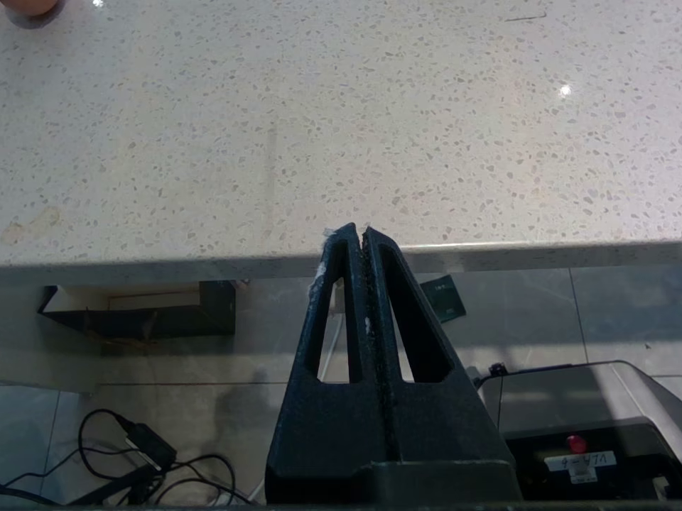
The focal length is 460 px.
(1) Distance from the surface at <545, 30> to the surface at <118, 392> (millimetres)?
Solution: Approx. 1120 mm
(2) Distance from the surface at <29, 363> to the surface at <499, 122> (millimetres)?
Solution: Approx. 941 mm
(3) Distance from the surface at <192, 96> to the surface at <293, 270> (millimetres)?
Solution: Approx. 129 mm
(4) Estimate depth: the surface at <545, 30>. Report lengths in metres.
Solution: Approx. 0.290 m
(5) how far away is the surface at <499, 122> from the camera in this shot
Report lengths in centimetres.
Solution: Approx. 26.7 cm
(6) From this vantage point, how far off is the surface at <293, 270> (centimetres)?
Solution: Approx. 26.0 cm
